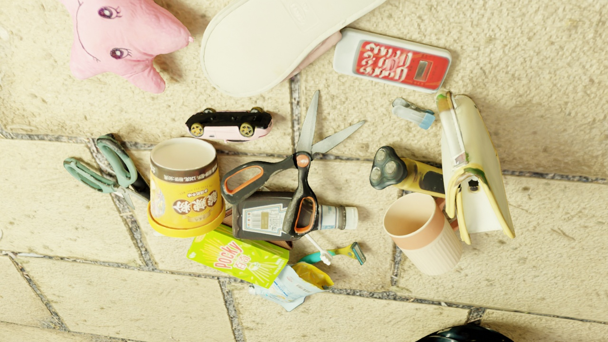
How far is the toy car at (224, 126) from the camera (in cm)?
60.3
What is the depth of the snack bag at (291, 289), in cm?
83.3
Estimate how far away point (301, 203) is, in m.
0.61
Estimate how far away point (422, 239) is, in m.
0.62
